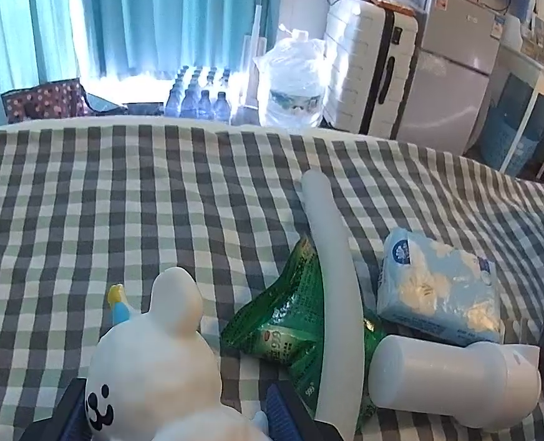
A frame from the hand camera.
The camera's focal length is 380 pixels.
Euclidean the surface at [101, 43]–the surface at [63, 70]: 0.27m
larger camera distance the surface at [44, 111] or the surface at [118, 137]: the surface at [44, 111]
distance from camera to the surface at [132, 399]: 0.08m
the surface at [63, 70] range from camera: 1.48m
